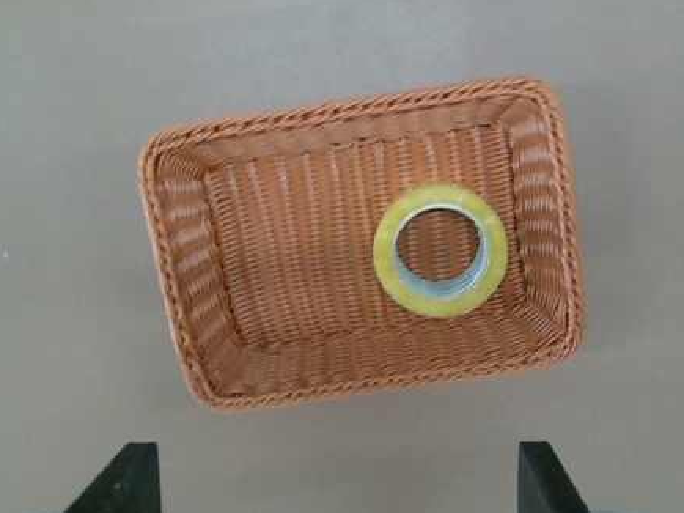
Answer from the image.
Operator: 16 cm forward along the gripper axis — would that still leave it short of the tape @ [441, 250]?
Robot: yes
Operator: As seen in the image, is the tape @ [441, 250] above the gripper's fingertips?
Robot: yes
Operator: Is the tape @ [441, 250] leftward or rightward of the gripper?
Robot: right
